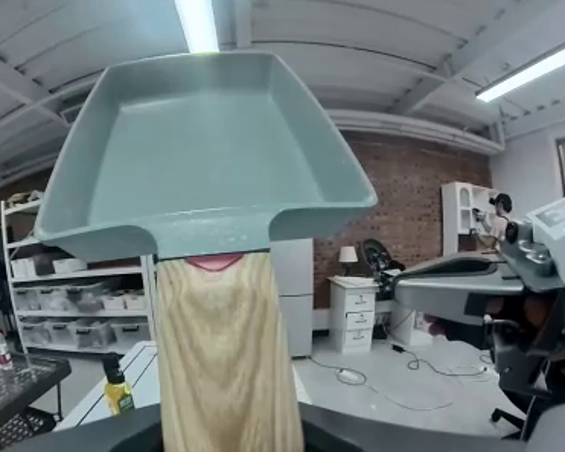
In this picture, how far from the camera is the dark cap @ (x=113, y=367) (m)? 0.285 metres
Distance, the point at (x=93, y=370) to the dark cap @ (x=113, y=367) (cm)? 223.7 centimetres
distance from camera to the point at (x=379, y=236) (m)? 3.003 metres
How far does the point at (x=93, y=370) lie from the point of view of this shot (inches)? 57.5 inches
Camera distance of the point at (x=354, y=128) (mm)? 2796 millimetres
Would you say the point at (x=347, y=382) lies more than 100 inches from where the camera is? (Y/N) N
